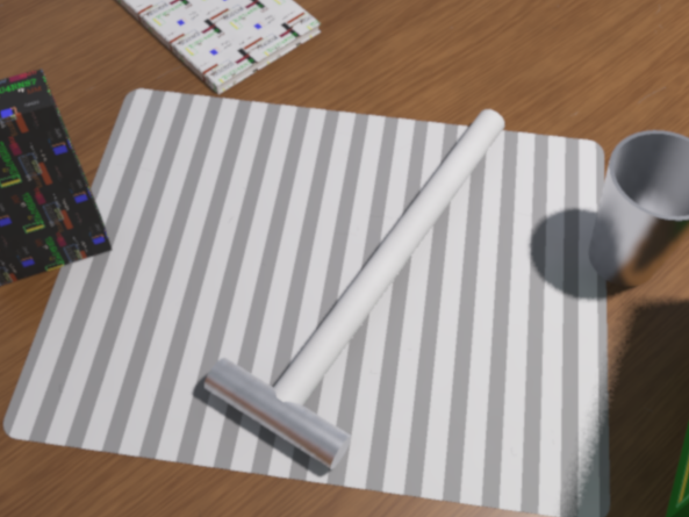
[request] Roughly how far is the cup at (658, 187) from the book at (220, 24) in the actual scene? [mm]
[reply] Approximately 432 mm
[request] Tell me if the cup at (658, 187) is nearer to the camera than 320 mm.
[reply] No
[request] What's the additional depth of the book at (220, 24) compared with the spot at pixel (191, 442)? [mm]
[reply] Approximately 212 mm
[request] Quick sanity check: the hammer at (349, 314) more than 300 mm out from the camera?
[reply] Yes
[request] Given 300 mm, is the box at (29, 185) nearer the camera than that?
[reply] No
